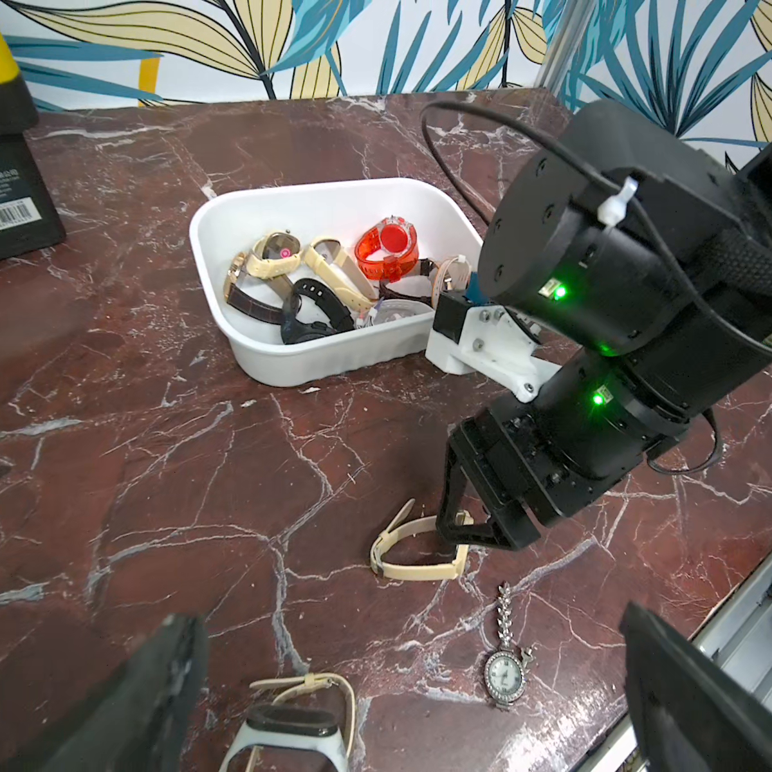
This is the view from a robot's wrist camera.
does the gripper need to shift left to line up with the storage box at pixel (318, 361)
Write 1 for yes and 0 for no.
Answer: 1
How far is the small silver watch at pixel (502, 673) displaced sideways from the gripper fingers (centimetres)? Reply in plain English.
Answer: The left/right displacement of the small silver watch at pixel (502, 673) relative to the tool tip is 5.7 cm to the right.
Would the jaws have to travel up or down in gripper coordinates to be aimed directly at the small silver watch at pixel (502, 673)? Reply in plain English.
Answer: For pointing at the small silver watch at pixel (502, 673), the required vertical shift in gripper coordinates is down.
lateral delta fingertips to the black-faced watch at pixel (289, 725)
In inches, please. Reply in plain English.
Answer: Compared with the fingertips, the black-faced watch at pixel (289, 725) sits off to the side by 2.4 in to the left.
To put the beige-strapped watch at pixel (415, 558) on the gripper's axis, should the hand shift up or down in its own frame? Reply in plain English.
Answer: To aim directly at the beige-strapped watch at pixel (415, 558), the end effector must shift, in its own frame, down.
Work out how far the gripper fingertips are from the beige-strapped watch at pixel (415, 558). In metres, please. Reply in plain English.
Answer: Distance from the claw tips to the beige-strapped watch at pixel (415, 558) is estimated at 0.224 m.
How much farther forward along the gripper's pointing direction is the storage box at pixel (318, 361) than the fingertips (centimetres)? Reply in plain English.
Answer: Projected onto the approach axis, the distance from the fingertips to the storage box at pixel (318, 361) comes to 23.6 cm.
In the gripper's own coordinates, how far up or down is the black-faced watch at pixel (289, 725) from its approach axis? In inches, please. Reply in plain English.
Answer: The up/down move of the end effector in its own frame that lines it up with the black-faced watch at pixel (289, 725) is 6.0 in down.
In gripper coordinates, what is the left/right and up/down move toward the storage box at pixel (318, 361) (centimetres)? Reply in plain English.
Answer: The in-plane displacement from the gripper axis to the storage box at pixel (318, 361) amounts to 7.1 cm to the left and 4.5 cm down.
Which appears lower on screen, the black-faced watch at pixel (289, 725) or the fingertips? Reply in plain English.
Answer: The black-faced watch at pixel (289, 725) is lower in the photo.
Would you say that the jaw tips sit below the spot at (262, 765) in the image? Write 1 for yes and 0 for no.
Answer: 0.
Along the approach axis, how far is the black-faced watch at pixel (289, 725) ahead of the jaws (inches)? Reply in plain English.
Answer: The gripper's remaining advance to be level with the black-faced watch at pixel (289, 725) is 2.3 in.
